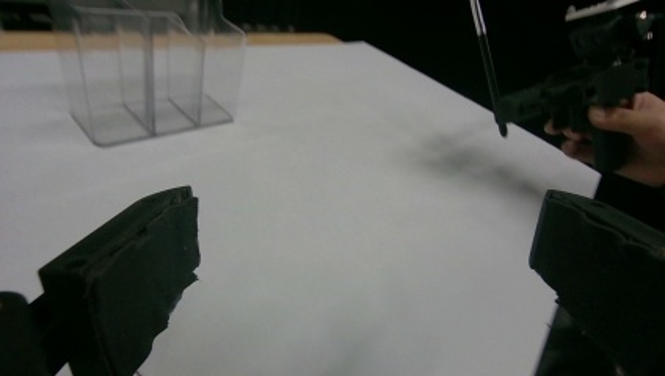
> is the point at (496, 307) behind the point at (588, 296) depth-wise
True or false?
True
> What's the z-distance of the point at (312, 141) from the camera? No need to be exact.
Approx. 36 centimetres
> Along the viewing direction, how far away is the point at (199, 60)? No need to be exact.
Approx. 27 centimetres
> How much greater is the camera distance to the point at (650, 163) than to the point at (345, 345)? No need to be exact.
Approx. 14 centimetres
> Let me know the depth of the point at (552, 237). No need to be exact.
Approx. 8 centimetres
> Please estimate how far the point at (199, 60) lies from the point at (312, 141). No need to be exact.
Approx. 13 centimetres
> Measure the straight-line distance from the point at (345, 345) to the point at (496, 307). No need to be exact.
Approx. 13 centimetres
